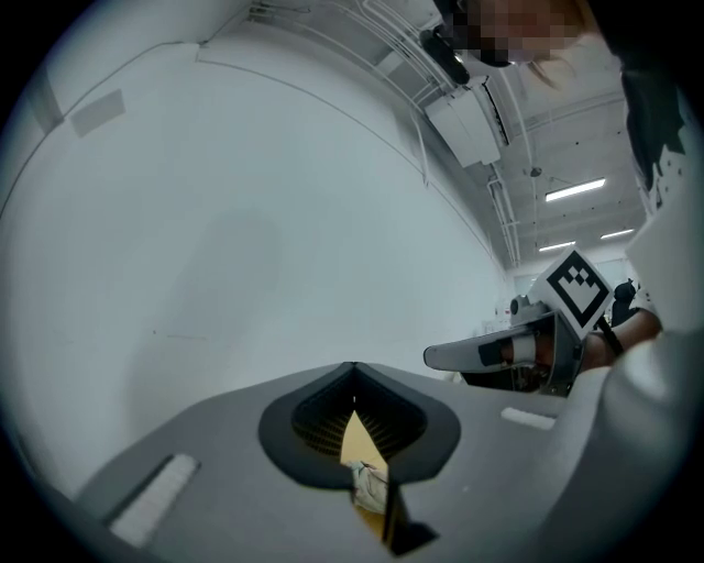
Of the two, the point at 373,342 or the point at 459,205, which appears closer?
the point at 373,342

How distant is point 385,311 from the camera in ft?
2.097

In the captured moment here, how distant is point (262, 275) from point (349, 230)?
0.335m

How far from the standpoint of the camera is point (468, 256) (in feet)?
4.686

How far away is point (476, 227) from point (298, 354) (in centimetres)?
267.9

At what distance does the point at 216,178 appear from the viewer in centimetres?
33.9

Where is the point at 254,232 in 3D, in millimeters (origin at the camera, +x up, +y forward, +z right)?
(128, 399, -257)

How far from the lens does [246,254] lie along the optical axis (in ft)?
1.255

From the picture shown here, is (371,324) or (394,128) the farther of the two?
(394,128)

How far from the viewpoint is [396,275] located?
0.706m

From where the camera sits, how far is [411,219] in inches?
33.66

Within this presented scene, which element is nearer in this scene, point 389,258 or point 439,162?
point 389,258

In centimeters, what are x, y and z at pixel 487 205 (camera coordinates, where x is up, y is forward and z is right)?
(155.7, 266.7, 282.9)

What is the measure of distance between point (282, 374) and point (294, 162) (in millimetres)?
668

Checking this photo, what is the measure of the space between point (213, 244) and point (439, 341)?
111.5cm

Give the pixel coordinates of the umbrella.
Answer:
(371, 484)

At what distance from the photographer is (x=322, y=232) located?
521 mm

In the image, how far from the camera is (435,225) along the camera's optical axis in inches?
40.55
